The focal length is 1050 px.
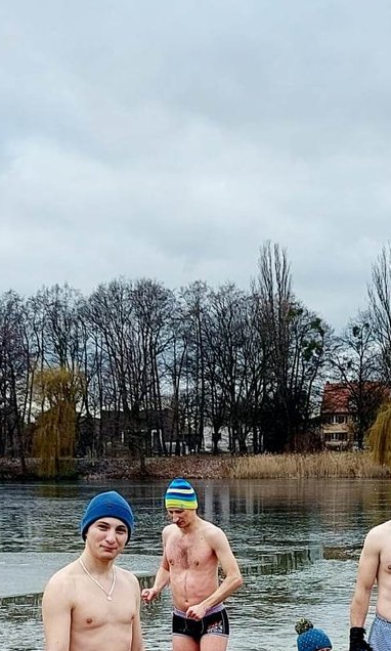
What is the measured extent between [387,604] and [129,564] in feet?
41.0

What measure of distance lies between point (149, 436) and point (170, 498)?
70109mm

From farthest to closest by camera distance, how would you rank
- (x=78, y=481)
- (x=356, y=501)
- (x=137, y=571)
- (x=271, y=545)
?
1. (x=78, y=481)
2. (x=356, y=501)
3. (x=271, y=545)
4. (x=137, y=571)

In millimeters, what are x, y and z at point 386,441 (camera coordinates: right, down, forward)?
(9199, 5610, 49968)

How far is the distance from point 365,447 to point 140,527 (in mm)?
32011

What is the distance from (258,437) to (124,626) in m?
74.8

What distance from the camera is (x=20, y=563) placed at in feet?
63.9

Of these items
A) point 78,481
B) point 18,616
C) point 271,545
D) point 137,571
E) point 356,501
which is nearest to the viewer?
point 18,616

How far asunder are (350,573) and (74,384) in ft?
159

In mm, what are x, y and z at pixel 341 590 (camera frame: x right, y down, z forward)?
(2168, 3936, 15279)

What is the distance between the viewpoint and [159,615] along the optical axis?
1359cm

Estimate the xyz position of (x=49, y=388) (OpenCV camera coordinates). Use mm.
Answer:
(-8841, 3862, 63710)

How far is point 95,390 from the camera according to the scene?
79.7 m

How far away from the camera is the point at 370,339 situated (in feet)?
254

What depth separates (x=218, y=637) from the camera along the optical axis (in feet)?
25.7

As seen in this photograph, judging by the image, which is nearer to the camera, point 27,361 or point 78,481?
point 78,481

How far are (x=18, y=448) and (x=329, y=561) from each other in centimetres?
5903

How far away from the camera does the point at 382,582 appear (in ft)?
21.7

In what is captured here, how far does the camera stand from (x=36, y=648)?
1102 cm

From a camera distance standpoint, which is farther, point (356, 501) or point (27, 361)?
point (27, 361)

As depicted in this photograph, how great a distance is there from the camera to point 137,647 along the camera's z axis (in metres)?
4.84

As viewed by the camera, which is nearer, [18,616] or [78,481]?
[18,616]

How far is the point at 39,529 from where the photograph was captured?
27097mm
